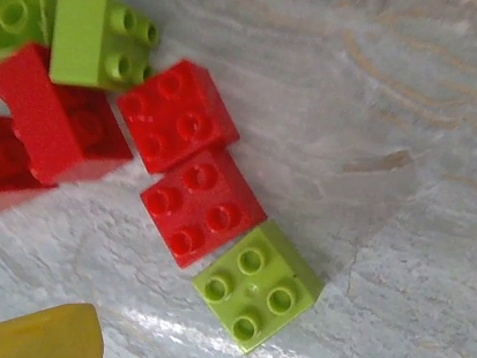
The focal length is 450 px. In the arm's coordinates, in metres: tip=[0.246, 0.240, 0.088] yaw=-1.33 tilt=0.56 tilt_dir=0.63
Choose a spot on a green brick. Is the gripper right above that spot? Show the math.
Green brick: pixel (259, 286)
Spot straight below the gripper: (343, 262)
Offset right in the image ≈ -0.026 m
Offset up in the image ≈ -0.005 m
Image right, in the arm's axes = (cos(yaw), sin(yaw)) = (cos(-1.33), sin(-1.33)) = (0.238, -0.971)
Image up, in the arm's axes = (-sin(yaw), cos(yaw)) = (0.971, 0.238)
Move = offset right × image right + offset up × image up = -0.026 × (0.238, -0.971) + (-0.005) × (0.971, 0.238) = (-0.011, 0.024) m
New position = tip + move = (0.246, 0.240) + (-0.011, 0.024) = (0.235, 0.264) m
Length of the move = √((-0.011)² + 0.024²) = 0.026 m
Lined up (within 0.02 m)? 0.026 ≥ 0.02, so no
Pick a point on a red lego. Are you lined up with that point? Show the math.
Red lego: pixel (66, 125)
Spot straight below the gripper: (343, 262)
Offset right in the image ≈ -0.089 m
Offset up in the image ≈ 0.051 m
Image right, in the arm's axes = (cos(yaw), sin(yaw)) = (cos(-1.33), sin(-1.33)) = (0.238, -0.971)
Image up, in the arm's axes = (-sin(yaw), cos(yaw)) = (0.971, 0.238)
Move = offset right × image right + offset up × image up = -0.089 × (0.238, -0.971) + 0.051 × (0.971, 0.238) = (0.028, 0.099) m
New position = tip + move = (0.246, 0.240) + (0.028, 0.099) = (0.274, 0.339) m
Length of the move = √(0.028² + 0.099²) = 0.103 m
Lined up (within 0.02 m)? 0.103 ≥ 0.02, so no
